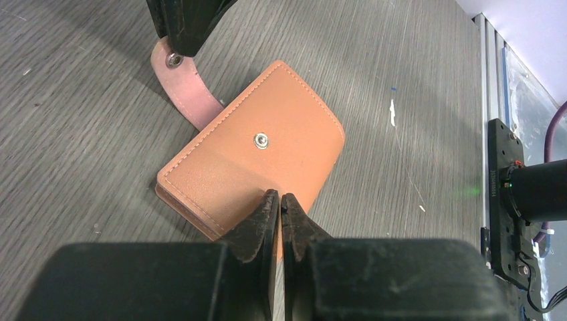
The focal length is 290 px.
Aligning the TCP with the strap at <195, 103> requires a shift to the left.
The distance from the camera to the strap at <195, 103> is 161 mm.
